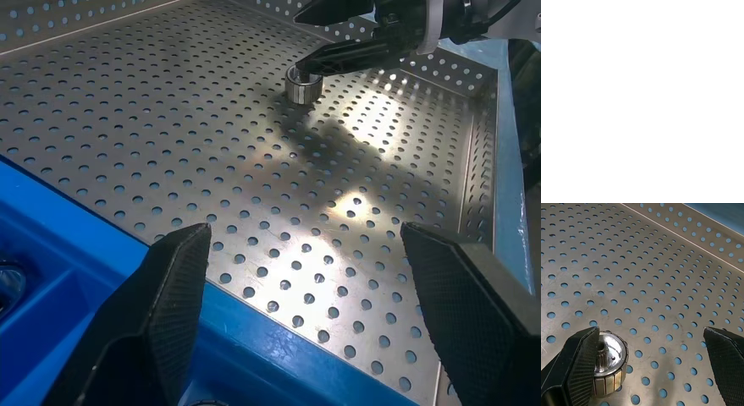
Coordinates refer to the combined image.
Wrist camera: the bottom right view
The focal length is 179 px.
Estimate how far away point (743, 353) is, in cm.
6.8
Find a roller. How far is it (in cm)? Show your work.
Pixel: (609, 363)
Edges: (607, 394), (615, 334)
Size in the image = √((615 - 607)² + (394 - 334)²) = 61 px
True size ≈ 4.0 cm
Distance = focal length × true size / size in the image = 179 × 4.0 / 61 = 11.7 cm
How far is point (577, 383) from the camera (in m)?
0.068
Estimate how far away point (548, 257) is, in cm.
17.8
